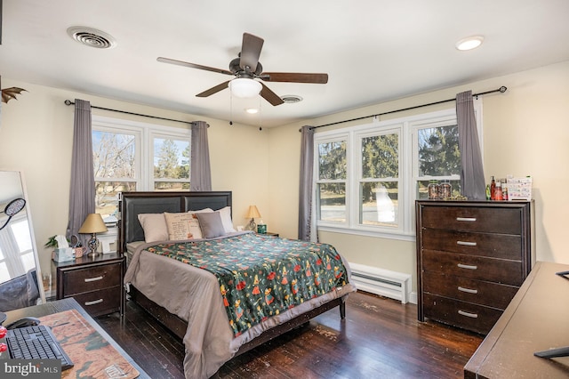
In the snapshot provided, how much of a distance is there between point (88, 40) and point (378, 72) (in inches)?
102

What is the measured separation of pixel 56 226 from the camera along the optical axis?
3389 mm

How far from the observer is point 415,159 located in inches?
148

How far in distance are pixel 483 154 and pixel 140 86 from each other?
392cm

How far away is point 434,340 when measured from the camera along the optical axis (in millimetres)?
2707

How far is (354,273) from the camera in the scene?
13.5 ft

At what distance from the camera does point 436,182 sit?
11.8 feet

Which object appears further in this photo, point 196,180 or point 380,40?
point 196,180

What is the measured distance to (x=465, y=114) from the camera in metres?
3.20

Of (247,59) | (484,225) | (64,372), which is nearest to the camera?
(64,372)

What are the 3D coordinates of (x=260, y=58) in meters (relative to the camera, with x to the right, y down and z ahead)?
(-0.21, -1.18, 2.63)

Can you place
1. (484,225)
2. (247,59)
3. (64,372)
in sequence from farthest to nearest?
(484,225), (247,59), (64,372)

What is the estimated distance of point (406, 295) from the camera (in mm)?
3635

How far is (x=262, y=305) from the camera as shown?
238cm

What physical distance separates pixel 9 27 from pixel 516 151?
4.55m

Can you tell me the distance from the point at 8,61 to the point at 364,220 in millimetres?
4374

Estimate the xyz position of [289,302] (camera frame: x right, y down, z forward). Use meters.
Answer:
(0.04, 0.99, 2.57)

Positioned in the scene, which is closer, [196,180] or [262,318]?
[262,318]

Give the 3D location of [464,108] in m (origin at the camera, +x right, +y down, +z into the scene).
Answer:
(1.98, -0.89, 3.20)

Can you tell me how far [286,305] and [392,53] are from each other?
240 cm

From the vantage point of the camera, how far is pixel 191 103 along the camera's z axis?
158 inches

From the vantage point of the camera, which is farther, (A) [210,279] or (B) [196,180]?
(B) [196,180]

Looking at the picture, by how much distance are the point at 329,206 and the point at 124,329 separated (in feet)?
10.5
